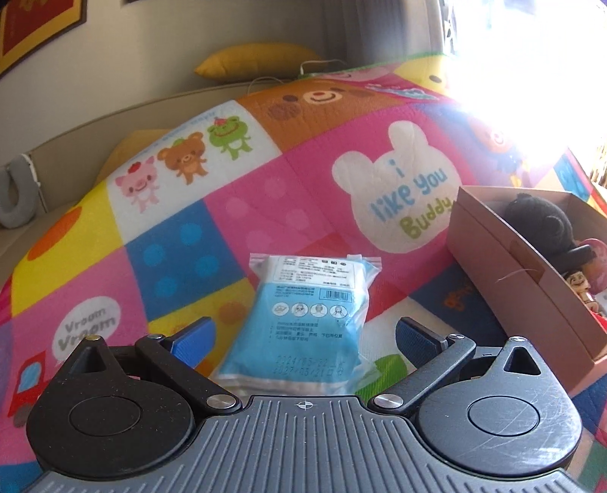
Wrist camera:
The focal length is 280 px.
Operator: Please tell me the depth of the surface at (x=438, y=432) as seen from the camera. I need it in cm. Format: JSON
Robot: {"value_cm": 4}
Operator: Which one is more in the foreground, the surface at (x=225, y=44) or the surface at (x=347, y=360)? Format: JSON
Robot: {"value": "surface at (x=347, y=360)"}
Operator: Has the surface at (x=346, y=144) got more than 22 cm of space between it and the camera? Format: JSON
Robot: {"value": true}
Operator: camera to the surface at (x=241, y=275) distance pls
I need it in cm. Format: JSON
Robot: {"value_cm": 24}
Operator: closer one? the surface at (x=316, y=56) / the surface at (x=529, y=113)
Format: JSON
Robot: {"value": "surface at (x=529, y=113)"}
Operator: what is distance between the surface at (x=225, y=44) and the surface at (x=438, y=432)
I need it in cm. Format: JSON
Robot: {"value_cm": 120}
Operator: Quick check: how far is the surface at (x=347, y=360) from the surface at (x=316, y=56)? I need it in cm. Format: JSON
Robot: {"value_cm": 89}
